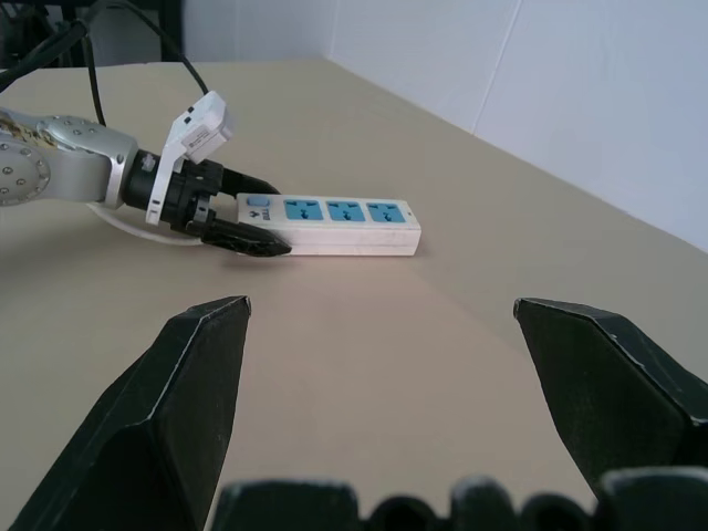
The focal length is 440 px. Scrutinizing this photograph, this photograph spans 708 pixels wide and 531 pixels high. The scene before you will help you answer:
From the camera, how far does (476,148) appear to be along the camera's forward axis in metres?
0.767

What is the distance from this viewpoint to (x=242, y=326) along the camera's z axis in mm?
99

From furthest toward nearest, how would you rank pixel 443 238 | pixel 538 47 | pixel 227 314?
pixel 538 47 → pixel 443 238 → pixel 227 314

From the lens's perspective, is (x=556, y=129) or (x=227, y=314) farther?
(x=556, y=129)

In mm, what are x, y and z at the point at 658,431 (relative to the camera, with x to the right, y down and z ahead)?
(44, 24, 62)

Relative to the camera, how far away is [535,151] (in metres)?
0.672

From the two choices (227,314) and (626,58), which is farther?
(626,58)

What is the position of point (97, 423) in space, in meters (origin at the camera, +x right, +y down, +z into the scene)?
(-0.034, 0.021, 0.058)

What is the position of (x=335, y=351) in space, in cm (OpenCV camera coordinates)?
(-1.0, 6.7, 33.7)

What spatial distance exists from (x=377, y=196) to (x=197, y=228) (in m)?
0.253

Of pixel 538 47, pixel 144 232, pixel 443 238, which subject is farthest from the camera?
pixel 538 47

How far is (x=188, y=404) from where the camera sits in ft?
0.218

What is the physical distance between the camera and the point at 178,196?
1.119 feet

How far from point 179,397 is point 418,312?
0.341m

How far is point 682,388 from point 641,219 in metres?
0.646

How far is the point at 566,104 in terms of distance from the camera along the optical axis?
0.623m

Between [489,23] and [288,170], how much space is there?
16.15 inches

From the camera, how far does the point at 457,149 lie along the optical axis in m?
0.741

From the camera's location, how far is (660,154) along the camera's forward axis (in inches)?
21.89

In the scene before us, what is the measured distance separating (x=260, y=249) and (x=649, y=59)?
535 millimetres

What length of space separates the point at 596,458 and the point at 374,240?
0.355 m

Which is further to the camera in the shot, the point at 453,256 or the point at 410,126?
the point at 410,126

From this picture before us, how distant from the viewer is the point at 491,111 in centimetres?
70.8
